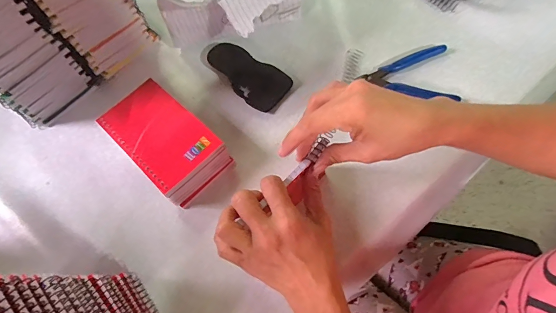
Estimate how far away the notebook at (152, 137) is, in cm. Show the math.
Edge pixels: (127, 95), (198, 171)
True size ≈ 11.6 cm
Apparent size = sqrt((198 - 127)^2 + (171 - 95)^2) = 104 px
Focal length ≈ 350 px
Depth = focal length * true size / apparent size = 350 * 11.6 / 104 = 39.0 cm
